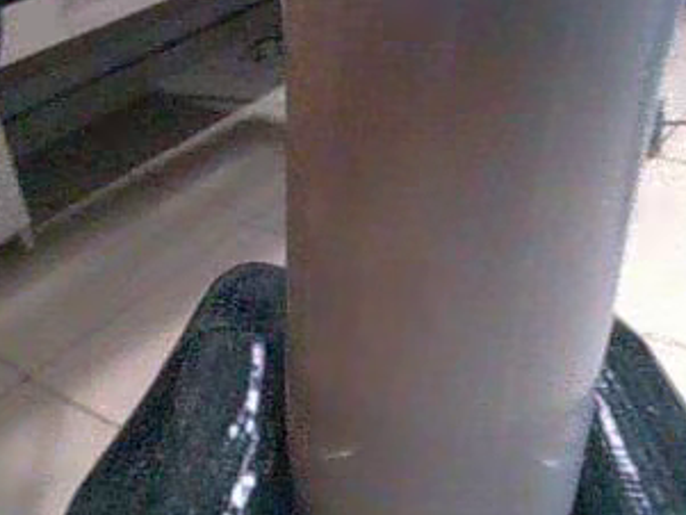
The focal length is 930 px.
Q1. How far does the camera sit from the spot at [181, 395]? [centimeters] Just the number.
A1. 6.9

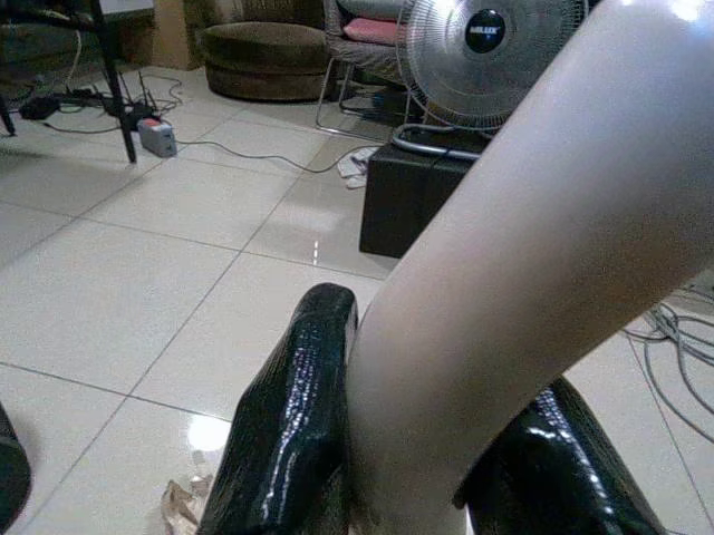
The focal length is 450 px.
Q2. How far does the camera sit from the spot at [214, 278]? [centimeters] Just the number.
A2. 111.9

